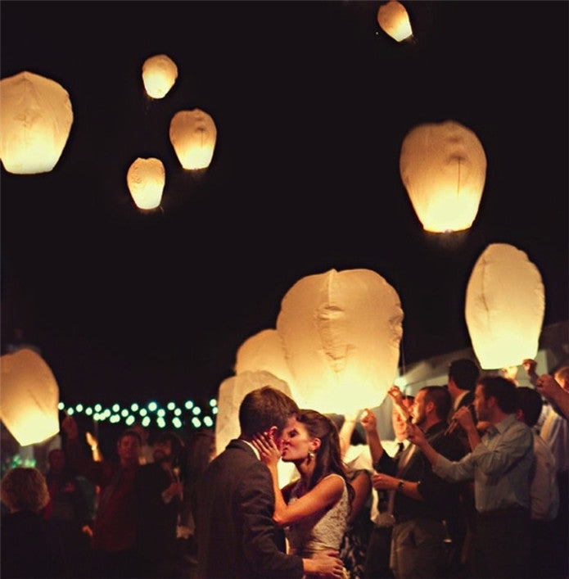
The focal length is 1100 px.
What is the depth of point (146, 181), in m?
7.824
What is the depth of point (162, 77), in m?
8.062
